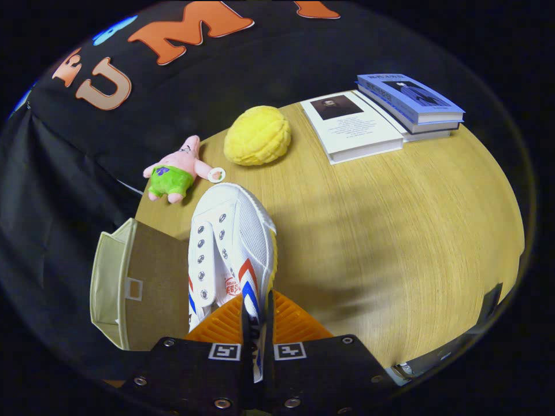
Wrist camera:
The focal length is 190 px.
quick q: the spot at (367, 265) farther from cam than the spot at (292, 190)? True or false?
false

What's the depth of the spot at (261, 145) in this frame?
13.8 inches

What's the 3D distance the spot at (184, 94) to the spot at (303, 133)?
17.6 inches

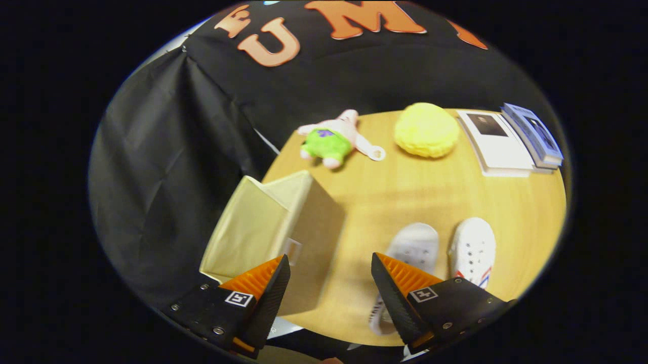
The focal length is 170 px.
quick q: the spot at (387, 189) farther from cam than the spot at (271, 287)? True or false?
true

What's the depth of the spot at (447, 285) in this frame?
2.4 inches

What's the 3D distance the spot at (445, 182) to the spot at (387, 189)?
5.3 inches

